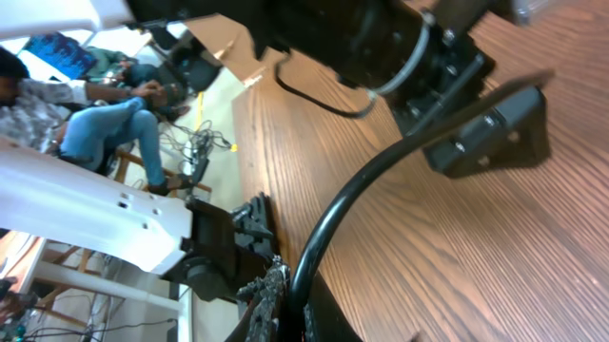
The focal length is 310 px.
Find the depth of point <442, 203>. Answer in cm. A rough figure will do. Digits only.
35
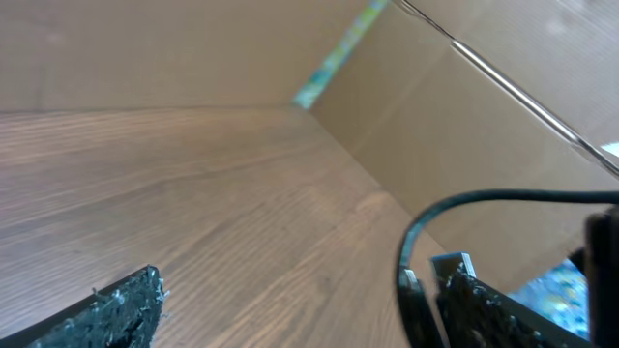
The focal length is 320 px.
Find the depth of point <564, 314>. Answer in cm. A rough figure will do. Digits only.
84
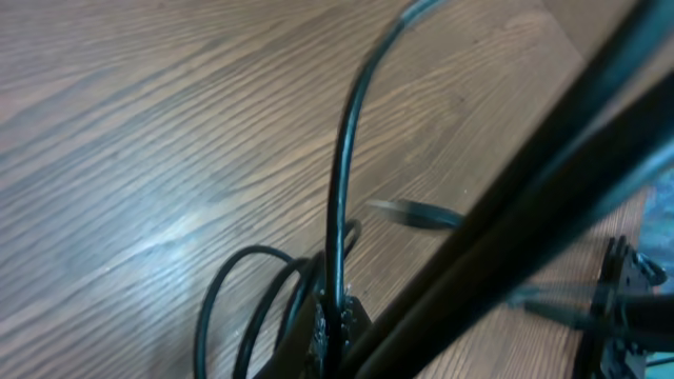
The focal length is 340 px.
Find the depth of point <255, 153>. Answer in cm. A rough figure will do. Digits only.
28
